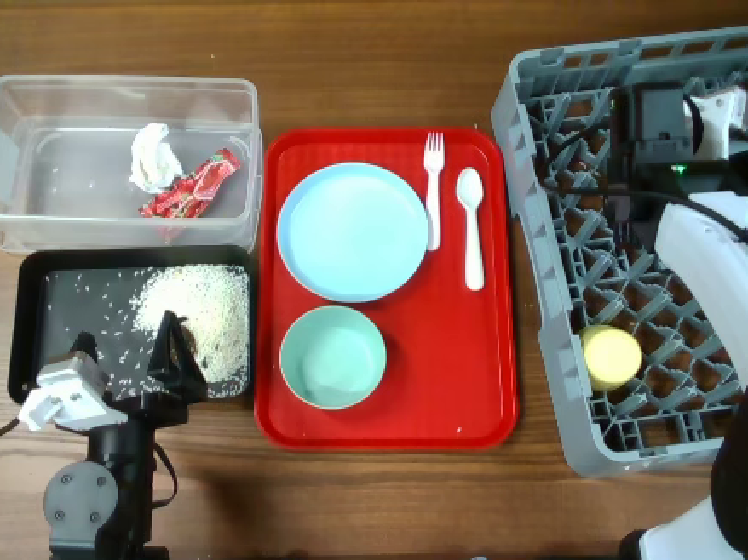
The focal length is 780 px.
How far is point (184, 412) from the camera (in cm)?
71.8
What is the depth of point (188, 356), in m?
0.73
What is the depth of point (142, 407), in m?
0.67
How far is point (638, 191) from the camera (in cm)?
61.2
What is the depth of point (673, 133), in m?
0.65
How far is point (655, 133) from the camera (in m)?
0.65
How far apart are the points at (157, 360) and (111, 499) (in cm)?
13.9
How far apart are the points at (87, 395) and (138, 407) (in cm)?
5.7
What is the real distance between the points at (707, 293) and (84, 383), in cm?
56.5
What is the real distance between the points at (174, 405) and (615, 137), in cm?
46.4
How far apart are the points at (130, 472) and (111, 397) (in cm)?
7.4
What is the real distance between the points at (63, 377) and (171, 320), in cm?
11.2
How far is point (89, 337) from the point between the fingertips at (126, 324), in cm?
4.7
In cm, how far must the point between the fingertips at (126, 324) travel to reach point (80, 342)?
4.9
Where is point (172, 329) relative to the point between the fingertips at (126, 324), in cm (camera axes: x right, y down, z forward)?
4.9, 0.4, -1.8
